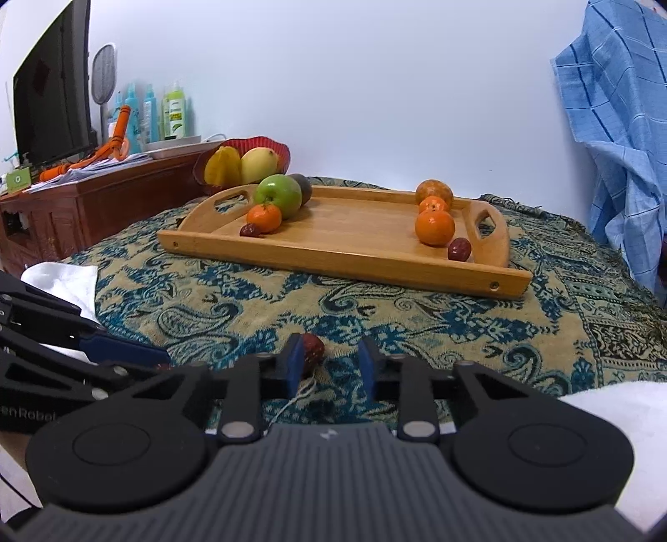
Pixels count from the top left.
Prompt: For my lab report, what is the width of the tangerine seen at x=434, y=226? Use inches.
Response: 1.6 inches

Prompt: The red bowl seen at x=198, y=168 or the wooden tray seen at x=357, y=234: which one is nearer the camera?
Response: The wooden tray

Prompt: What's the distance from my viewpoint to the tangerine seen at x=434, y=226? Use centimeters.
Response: 29.3 centimeters

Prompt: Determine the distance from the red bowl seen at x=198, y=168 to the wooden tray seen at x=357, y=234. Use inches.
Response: 18.3 inches

